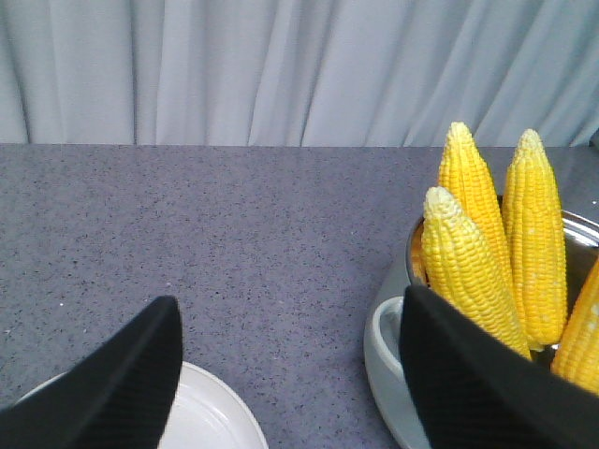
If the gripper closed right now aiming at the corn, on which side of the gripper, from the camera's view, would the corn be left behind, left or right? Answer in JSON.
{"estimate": "right"}
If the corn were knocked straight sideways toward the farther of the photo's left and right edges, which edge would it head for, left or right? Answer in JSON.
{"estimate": "left"}
